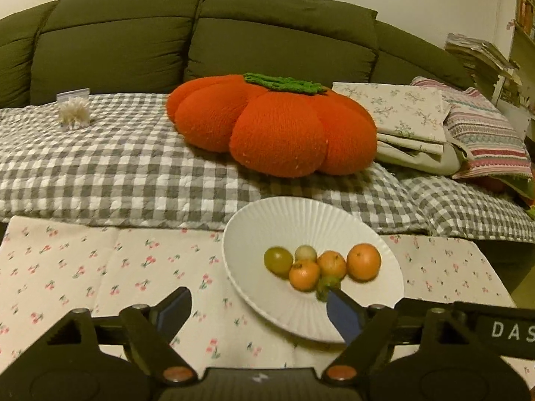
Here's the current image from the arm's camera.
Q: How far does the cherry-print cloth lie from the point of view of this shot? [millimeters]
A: The depth is 257mm.
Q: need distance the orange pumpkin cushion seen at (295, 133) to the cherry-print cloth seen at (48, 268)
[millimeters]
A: About 343mm, straight-line.
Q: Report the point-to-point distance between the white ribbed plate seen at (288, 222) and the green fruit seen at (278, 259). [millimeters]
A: Roughly 75mm.
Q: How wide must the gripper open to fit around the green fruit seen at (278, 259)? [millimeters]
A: Approximately 31mm.
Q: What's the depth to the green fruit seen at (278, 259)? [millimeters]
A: It's about 288mm away.
